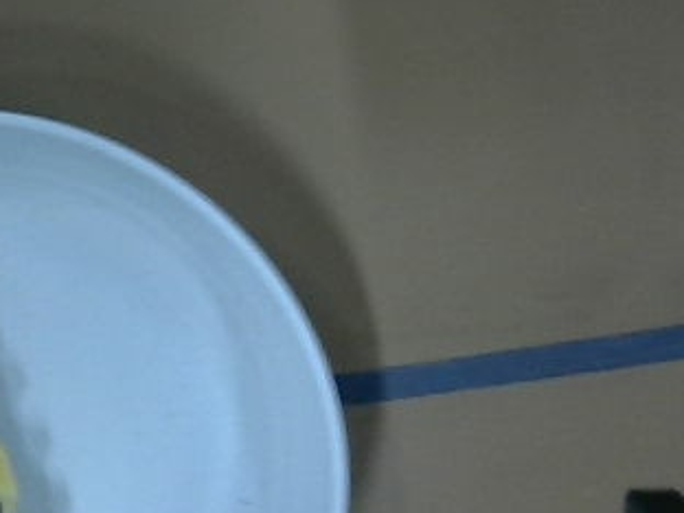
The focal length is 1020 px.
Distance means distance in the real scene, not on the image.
1. I'm wondering how far the spot at pixel (316, 220) is from the spot at pixel (332, 231).
0.5 centimetres
2. What is the true 3D distance from the spot at pixel (386, 272) to the spot at pixel (487, 222)?
a. 3.1 centimetres
b. 1.0 centimetres
c. 0.5 centimetres
d. 1.7 centimetres
a. 3.1 centimetres
3. What is the distance between the camera and the spot at pixel (332, 231)?
a. 85.2 centimetres
b. 49.3 centimetres
c. 28.5 centimetres
c. 28.5 centimetres
4. Determine the distance from the spot at pixel (522, 222) to the spot at pixel (5, 318).
a. 14.8 centimetres
b. 6.9 centimetres
a. 14.8 centimetres
5. How far is the spot at pixel (316, 220) from where the picture was taken?
a. 47.5 centimetres
b. 10.1 centimetres
c. 17.0 centimetres
d. 28.4 centimetres
d. 28.4 centimetres
